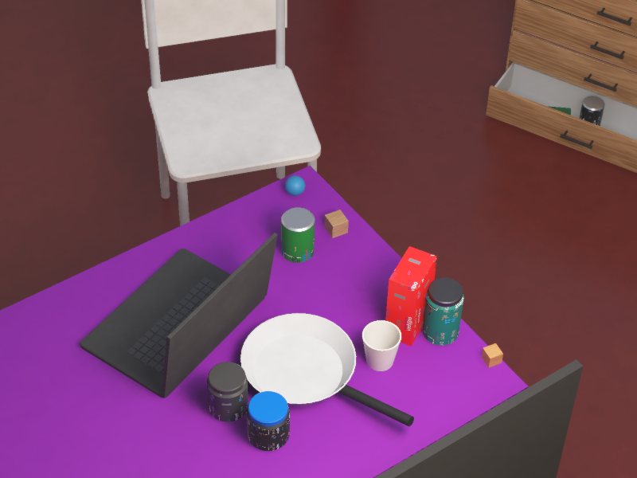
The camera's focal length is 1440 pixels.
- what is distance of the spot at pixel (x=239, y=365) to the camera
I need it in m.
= 2.9
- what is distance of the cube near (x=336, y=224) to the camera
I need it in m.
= 3.3
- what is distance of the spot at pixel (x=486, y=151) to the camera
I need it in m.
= 4.8
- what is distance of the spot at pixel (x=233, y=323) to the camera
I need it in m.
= 3.1
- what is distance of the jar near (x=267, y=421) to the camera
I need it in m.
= 2.8
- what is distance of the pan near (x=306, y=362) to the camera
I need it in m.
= 3.0
